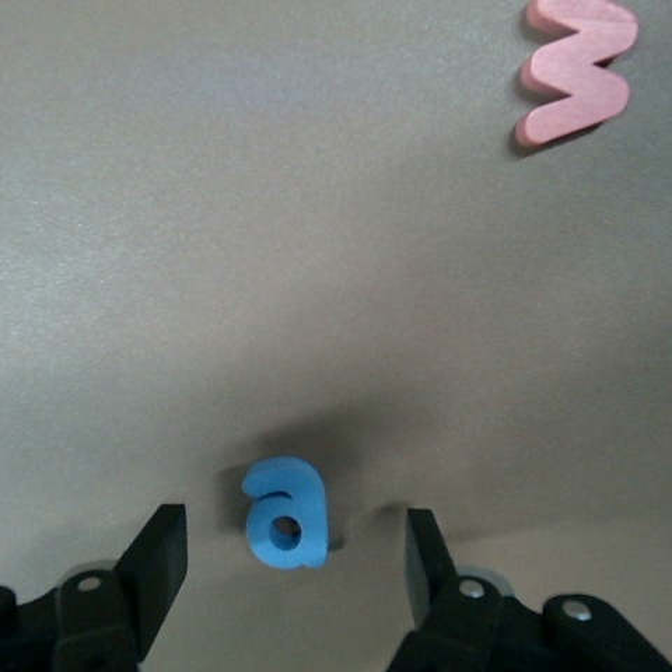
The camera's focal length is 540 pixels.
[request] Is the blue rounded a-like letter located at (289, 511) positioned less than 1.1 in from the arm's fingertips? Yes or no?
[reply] yes
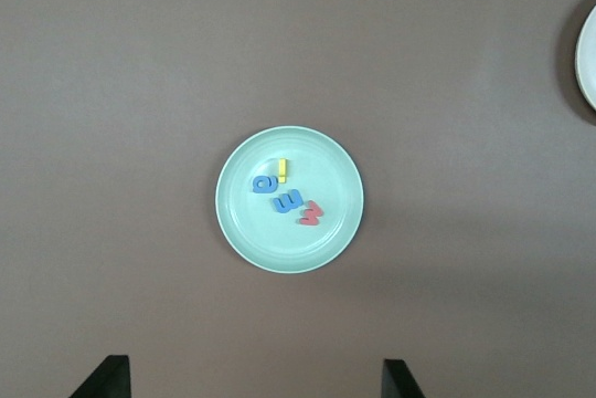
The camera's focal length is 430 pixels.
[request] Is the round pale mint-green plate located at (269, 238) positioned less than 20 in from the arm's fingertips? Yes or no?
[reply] yes
